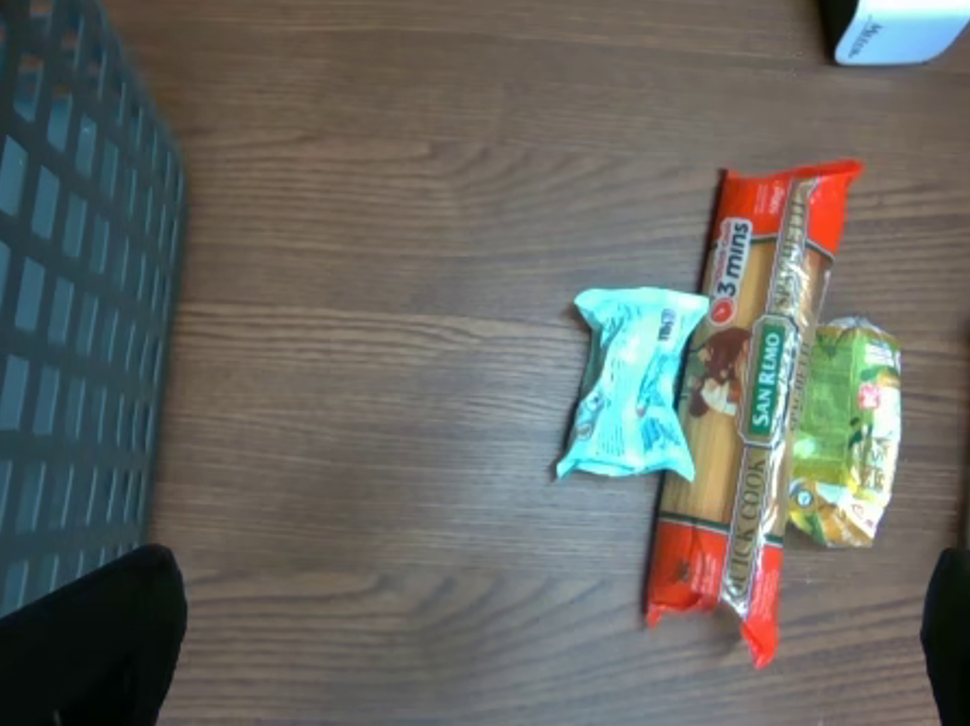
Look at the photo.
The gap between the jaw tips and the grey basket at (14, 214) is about 0.263 m.
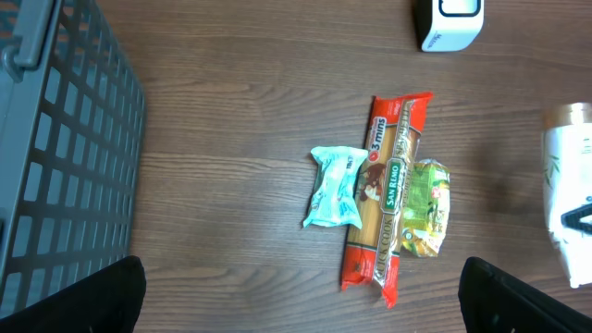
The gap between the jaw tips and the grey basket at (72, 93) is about 0.268 m.
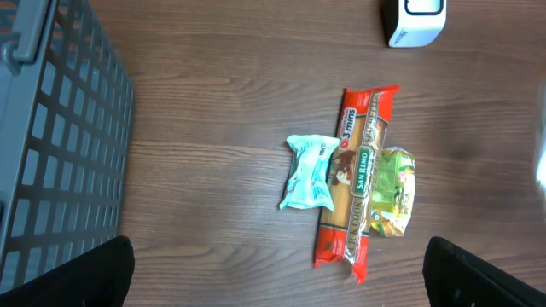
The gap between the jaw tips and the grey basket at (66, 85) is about 0.267 m.
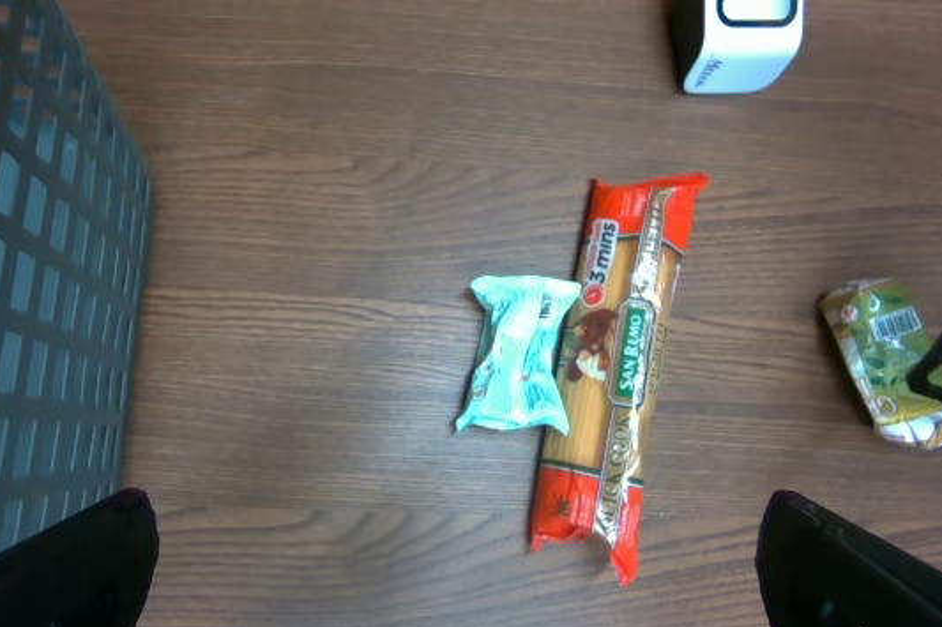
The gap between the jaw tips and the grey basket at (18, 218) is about 0.266 m.
